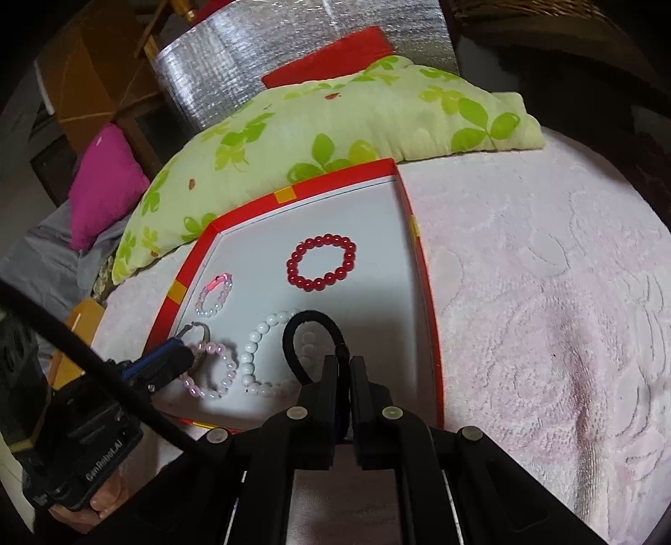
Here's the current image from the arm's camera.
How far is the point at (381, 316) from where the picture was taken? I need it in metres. about 0.17m
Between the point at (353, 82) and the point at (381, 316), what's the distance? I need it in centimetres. about 34cm
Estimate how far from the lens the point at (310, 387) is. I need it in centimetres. about 10cm
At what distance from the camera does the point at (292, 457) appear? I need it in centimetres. about 7cm
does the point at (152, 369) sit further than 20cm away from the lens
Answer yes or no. no
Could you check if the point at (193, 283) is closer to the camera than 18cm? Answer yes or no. no
